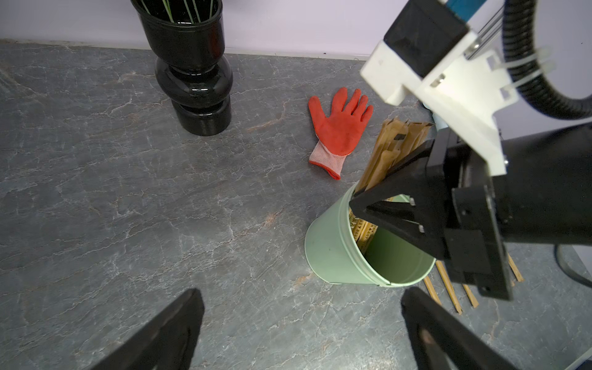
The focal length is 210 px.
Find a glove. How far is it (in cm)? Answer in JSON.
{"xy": [338, 130], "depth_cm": 43.3}
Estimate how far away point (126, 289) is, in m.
0.263
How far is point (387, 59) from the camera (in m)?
0.116
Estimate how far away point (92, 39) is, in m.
0.392
